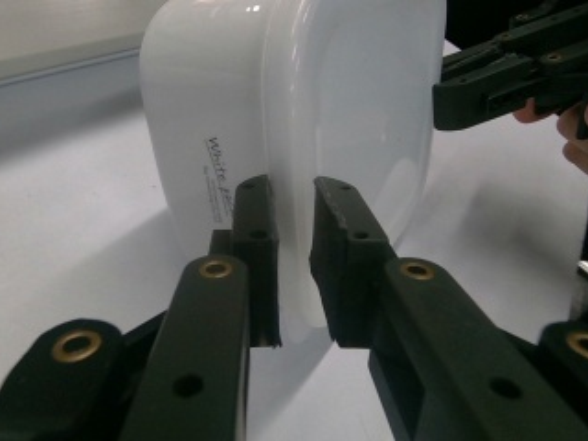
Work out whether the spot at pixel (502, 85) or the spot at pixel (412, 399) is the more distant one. the spot at pixel (502, 85)
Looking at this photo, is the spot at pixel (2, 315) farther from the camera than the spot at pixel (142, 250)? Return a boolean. false
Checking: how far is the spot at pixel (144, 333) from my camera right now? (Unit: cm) 6.9 centimeters
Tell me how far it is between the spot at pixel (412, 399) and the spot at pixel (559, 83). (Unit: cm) 16.1 centimeters
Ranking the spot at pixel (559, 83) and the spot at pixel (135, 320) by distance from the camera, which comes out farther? the spot at pixel (559, 83)
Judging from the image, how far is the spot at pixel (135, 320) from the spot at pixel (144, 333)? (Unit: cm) 8.8 centimeters
